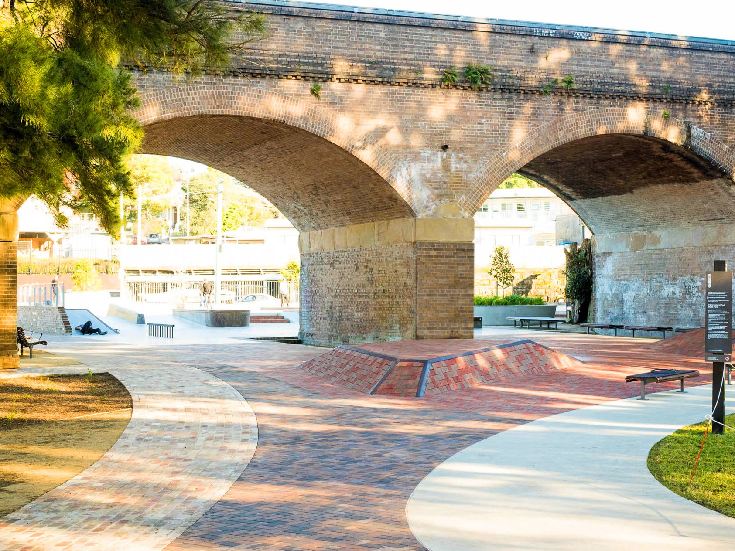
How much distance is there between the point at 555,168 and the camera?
23212mm

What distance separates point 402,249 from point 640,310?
31.1 feet

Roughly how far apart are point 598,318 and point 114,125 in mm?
20022

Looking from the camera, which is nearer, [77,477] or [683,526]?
[683,526]

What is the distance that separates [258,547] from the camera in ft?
18.0

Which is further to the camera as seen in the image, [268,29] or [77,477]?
[268,29]

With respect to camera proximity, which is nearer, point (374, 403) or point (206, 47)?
point (206, 47)

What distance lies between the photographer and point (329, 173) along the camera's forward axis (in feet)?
62.7

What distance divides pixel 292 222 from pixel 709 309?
15952 millimetres

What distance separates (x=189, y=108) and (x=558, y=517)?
12.2m

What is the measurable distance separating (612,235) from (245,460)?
19.8 meters

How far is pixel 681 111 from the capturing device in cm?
2006

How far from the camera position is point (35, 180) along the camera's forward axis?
903 centimetres

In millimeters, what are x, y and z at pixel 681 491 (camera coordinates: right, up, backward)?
(2371, -1638, -6593)

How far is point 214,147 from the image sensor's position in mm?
20083

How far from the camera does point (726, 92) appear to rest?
67.5 ft

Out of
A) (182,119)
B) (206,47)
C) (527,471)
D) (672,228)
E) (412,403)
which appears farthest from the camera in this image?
(672,228)

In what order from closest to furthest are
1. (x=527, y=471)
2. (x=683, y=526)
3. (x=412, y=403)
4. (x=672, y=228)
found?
(x=683, y=526) < (x=527, y=471) < (x=412, y=403) < (x=672, y=228)

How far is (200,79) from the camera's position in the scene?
53.2 feet

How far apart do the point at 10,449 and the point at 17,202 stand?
737cm

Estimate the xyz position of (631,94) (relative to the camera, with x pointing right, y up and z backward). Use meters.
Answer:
(5.91, 4.04, -19.50)

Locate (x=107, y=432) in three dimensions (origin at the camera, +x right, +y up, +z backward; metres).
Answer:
(-2.82, -1.71, -9.60)

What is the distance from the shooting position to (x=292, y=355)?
706 inches
